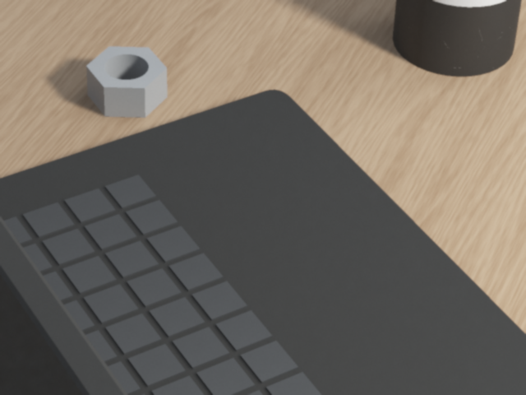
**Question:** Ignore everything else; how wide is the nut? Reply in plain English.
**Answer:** Around 3.6cm across.

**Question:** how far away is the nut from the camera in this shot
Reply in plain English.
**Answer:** I'd say 75.0cm.

